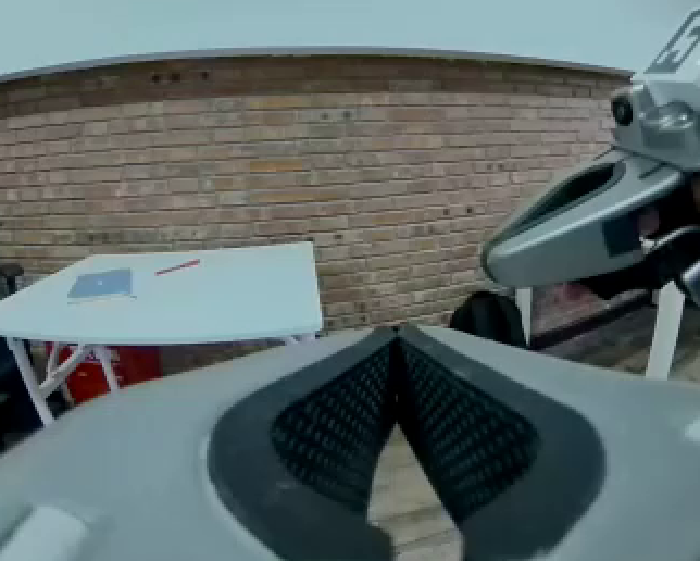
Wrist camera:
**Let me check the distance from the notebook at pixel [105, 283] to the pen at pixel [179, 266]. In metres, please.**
About 0.22 meters.

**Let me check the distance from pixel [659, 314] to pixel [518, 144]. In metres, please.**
About 0.92 meters.

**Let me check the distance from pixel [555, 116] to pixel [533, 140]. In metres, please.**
About 0.19 meters.

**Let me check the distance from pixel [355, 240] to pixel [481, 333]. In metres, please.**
About 0.64 meters.

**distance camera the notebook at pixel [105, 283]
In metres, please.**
About 0.80 meters.

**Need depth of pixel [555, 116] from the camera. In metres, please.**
About 1.23 meters.

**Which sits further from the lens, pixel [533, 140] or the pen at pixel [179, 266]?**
Pixel [533, 140].

